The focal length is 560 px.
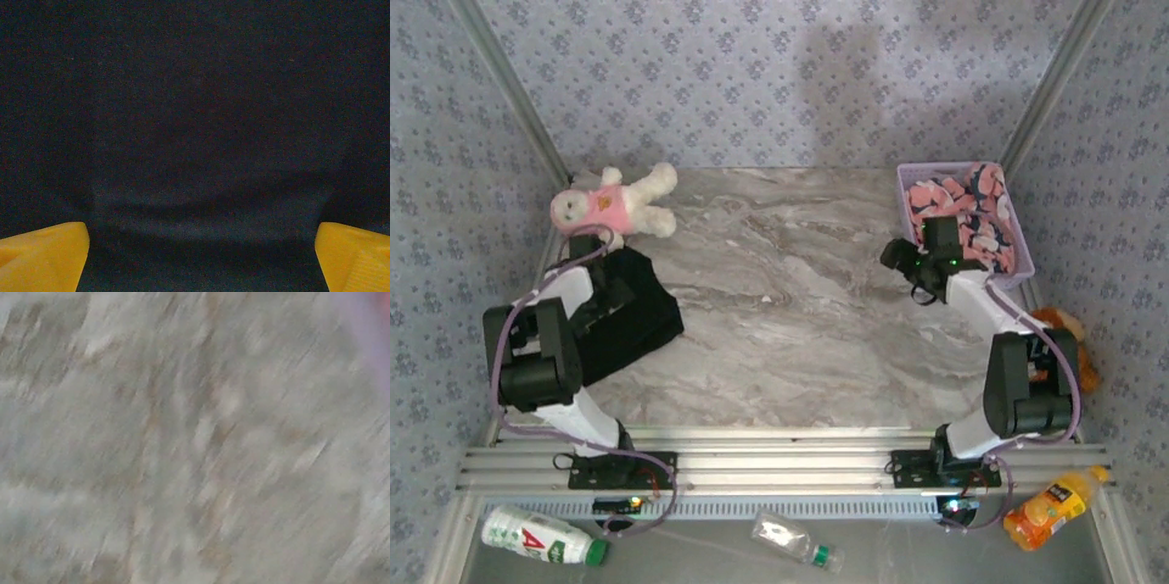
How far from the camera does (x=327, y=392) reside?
19.7 centimetres

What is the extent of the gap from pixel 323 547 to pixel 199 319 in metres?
0.104

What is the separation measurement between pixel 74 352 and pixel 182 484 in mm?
84

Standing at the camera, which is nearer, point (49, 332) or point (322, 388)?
point (322, 388)

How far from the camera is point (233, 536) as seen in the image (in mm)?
209

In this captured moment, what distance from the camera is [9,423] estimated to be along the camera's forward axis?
10.85 inches

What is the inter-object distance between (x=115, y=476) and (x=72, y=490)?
0.93 inches

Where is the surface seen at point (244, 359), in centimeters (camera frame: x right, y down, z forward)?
(2.0, -3.0, 21.6)

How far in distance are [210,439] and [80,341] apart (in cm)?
8.2

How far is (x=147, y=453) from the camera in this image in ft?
0.767

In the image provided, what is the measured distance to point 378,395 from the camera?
0.187 metres

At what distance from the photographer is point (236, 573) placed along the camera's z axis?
0.207 metres

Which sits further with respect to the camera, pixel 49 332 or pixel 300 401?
pixel 49 332

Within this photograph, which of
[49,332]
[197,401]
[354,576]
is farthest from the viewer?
[49,332]

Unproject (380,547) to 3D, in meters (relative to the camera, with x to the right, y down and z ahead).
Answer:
(0.062, 0.037, 0.181)

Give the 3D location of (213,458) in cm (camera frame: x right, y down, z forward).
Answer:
(0.8, 0.8, 21.8)

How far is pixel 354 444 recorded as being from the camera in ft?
0.621

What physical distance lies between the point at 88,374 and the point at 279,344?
0.300 ft

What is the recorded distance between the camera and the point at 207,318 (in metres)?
0.226

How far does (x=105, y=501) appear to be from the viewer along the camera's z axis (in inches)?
9.52

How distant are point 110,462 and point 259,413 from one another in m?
0.071

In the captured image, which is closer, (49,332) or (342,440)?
(342,440)

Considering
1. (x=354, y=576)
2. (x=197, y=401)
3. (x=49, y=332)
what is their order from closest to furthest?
(x=354, y=576), (x=197, y=401), (x=49, y=332)
